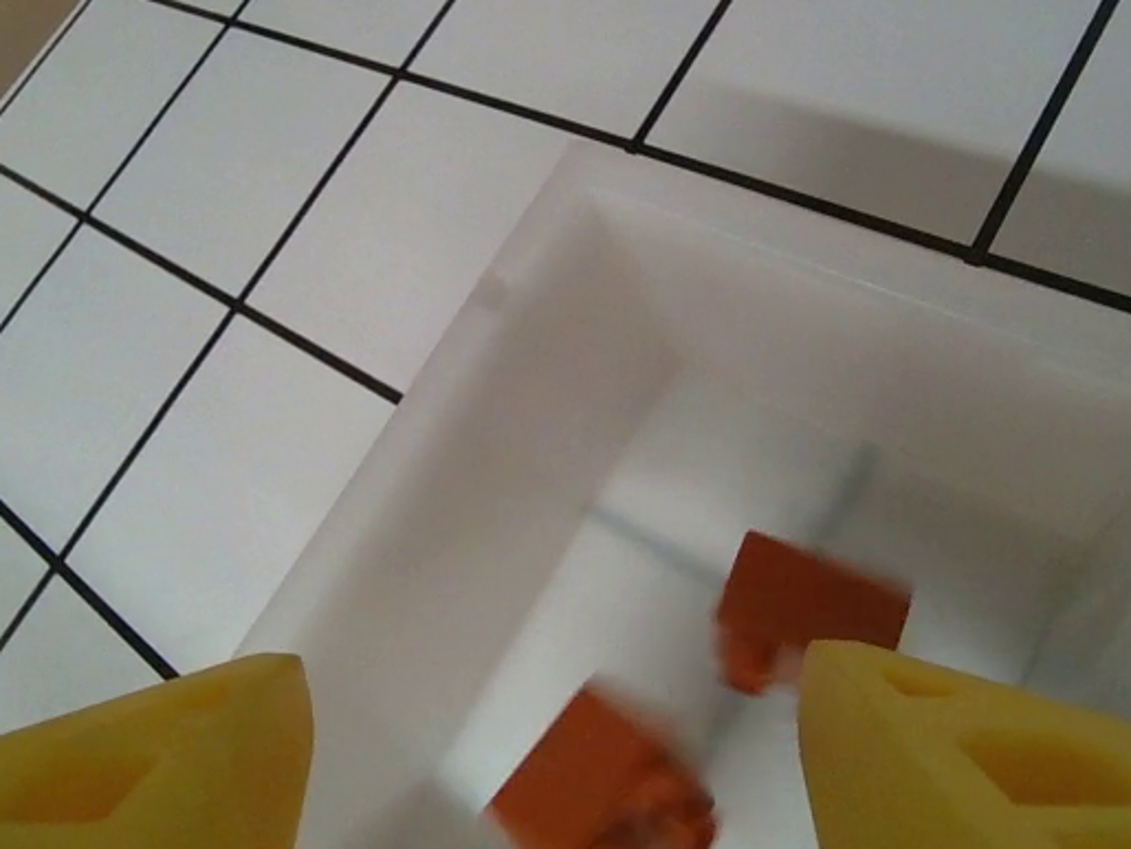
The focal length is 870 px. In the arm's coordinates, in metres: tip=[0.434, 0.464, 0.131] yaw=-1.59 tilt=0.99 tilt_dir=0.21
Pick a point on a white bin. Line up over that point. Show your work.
White bin: pixel (531, 410)
Going straight down, the gripper lands at: (722, 762)
Error right in the picture ≈ -0.021 m
Error up in the picture ≈ 0.062 m
Picture right, in the arm's axes = (cos(yaw), sin(yaw)) = (cos(-1.59), sin(-1.59)) = (-0.019, -1.000)
Picture up, in the arm's axes = (-sin(yaw), cos(yaw)) = (1.000, -0.019)
Move = error right × picture right + error up × picture up = -0.021 × (-0.019, -1.000) + 0.062 × (1.000, -0.019) = (0.062, 0.020) m
New position = tip + move = (0.434, 0.464) + (0.062, 0.020) = (0.496, 0.484) m
Length of the move = √(0.062² + 0.020²) = 0.065 m
Lined up to begin with (within 0.02 m)? 0.065 ≥ 0.02, so no
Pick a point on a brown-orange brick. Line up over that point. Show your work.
Brown-orange brick: pixel (597, 806)
Going straight down, the gripper lands at: (722, 762)
Error right in the picture ≈ -0.017 m
Error up in the picture ≈ -0.008 m
Picture right, in the arm's axes = (cos(yaw), sin(yaw)) = (cos(-1.59), sin(-1.59)) = (-0.019, -1.000)
Picture up, in the arm's axes = (-sin(yaw), cos(yaw)) = (1.000, -0.019)
Move = error right × picture right + error up × picture up = -0.017 × (-0.019, -1.000) + (-0.008) × (1.000, -0.019) = (-0.008, 0.017) m
New position = tip + move = (0.434, 0.464) + (-0.008, 0.017) = (0.426, 0.481) m
Length of the move = √((-0.008)² + 0.017²) = 0.019 m
Lined up to begin with (within 0.02 m)? 0.019 < 0.02, so yes
